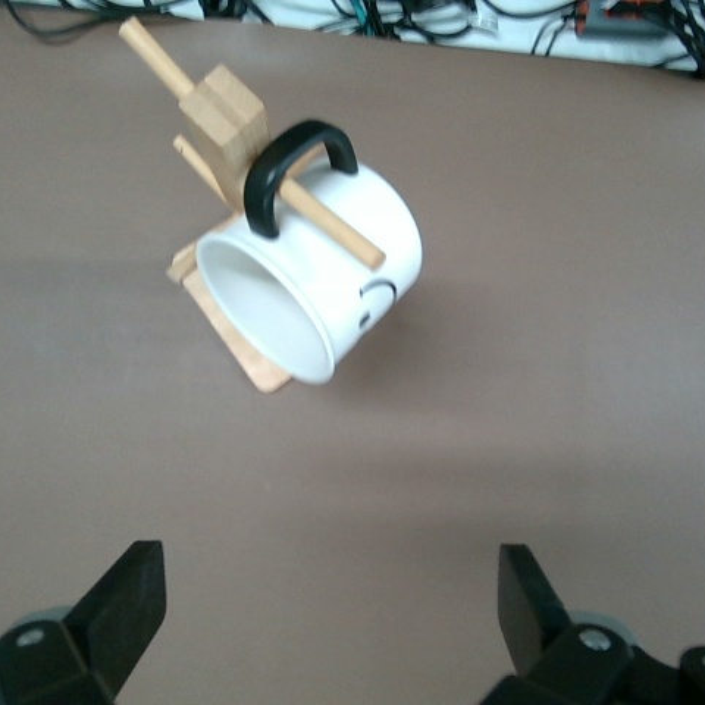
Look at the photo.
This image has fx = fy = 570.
closer to fingertips, the white cup vs the black handle ... The white cup
